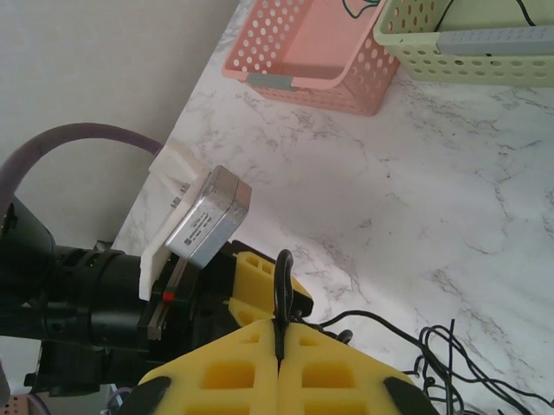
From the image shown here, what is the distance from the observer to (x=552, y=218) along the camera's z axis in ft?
0.84

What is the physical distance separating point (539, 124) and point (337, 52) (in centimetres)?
25.4

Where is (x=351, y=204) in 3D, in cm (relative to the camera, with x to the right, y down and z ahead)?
(8.0, -0.6, 36.6)

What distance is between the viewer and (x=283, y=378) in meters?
0.06

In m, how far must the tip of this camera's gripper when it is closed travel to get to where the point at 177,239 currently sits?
0.09

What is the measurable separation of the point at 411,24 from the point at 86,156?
0.58 metres

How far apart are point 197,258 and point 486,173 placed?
0.26 meters

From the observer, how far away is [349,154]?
387 mm

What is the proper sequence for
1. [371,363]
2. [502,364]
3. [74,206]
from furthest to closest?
[74,206] > [502,364] > [371,363]

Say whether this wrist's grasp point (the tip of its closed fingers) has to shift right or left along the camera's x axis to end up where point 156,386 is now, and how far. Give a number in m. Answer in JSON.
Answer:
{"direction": "left", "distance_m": 0.022}

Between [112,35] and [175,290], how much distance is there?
0.59 metres

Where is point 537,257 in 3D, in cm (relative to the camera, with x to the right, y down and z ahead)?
(19.5, 3.5, 25.3)

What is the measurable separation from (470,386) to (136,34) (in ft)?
2.31

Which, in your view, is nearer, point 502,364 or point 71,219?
point 502,364

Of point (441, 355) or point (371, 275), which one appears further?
point (371, 275)

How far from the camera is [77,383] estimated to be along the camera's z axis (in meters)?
0.39

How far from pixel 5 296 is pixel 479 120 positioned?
0.37 metres

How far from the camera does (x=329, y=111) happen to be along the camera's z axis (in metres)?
0.42

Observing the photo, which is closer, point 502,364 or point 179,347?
point 179,347

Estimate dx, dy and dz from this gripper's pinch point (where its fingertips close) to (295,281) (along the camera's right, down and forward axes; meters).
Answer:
(0.013, 0.016, 0.156)

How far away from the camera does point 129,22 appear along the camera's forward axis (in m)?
0.60

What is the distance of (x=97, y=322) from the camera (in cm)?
18.7

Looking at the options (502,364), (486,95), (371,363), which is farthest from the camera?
(486,95)

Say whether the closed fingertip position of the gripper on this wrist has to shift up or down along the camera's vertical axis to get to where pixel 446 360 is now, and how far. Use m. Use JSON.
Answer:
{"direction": "down", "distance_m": 0.084}

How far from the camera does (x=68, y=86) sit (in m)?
0.58

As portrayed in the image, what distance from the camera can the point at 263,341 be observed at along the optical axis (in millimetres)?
79

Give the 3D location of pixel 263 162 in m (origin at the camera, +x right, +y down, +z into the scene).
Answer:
(-0.019, -0.065, 0.471)
